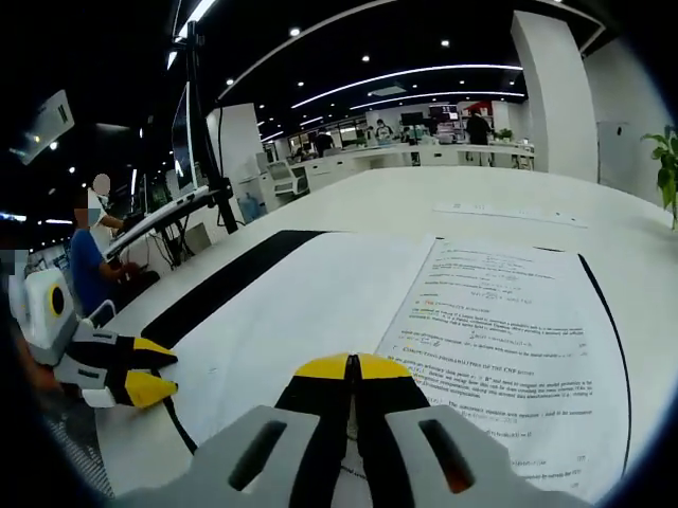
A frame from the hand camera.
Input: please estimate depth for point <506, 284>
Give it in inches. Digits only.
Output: 5.8
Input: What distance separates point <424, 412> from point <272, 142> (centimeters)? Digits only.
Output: 618.8
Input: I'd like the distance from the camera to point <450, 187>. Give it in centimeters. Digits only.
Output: 48.1
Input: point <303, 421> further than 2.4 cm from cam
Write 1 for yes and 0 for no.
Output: 1
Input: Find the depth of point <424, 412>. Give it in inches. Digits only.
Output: 2.2
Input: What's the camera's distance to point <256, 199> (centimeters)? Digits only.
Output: 383.1
